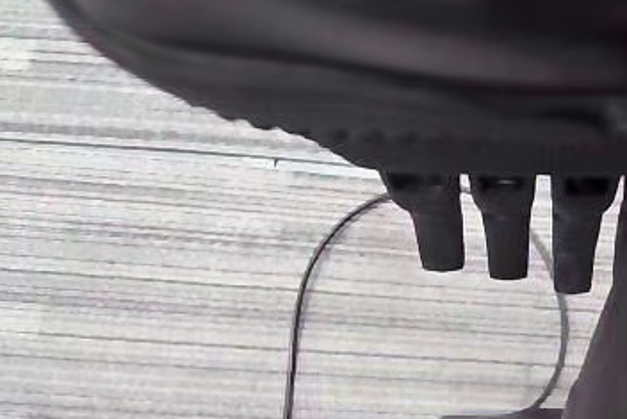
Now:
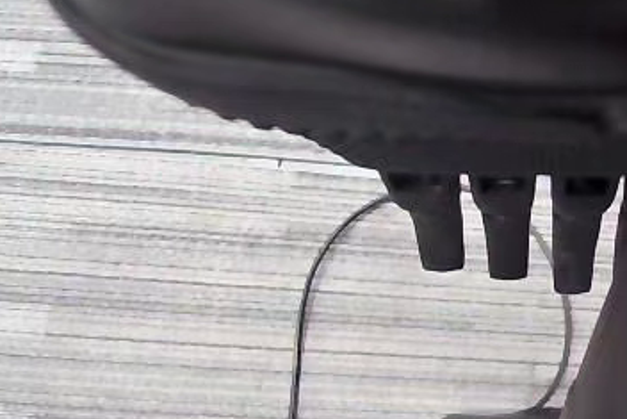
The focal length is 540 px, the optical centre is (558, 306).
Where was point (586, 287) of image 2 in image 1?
[586, 288]
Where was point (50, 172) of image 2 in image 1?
[43, 167]
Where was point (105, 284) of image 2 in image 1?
[101, 281]
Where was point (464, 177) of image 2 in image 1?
on the gripper
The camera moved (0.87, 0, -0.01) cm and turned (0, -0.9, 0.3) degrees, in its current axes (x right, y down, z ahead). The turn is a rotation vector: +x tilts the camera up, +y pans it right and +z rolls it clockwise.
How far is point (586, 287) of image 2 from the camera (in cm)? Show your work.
In image 1: (586, 288)
Lens distortion: small
With the camera's turn undone = (586, 288) rotated by (0, 0.9, -0.3) degrees = (594, 288)
Parallax in x = 594 − 586 = 8 px, too small to triangulate
Depth ≈ 60.0 cm
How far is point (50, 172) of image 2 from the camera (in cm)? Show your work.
In image 1: (43, 167)
Lens distortion: small
With the camera's turn undone = (43, 167) rotated by (0, 0.9, -0.3) degrees = (58, 172)
Parallax in x = 58 − 50 = 8 px, too small to triangulate
Depth ≈ 71.8 cm
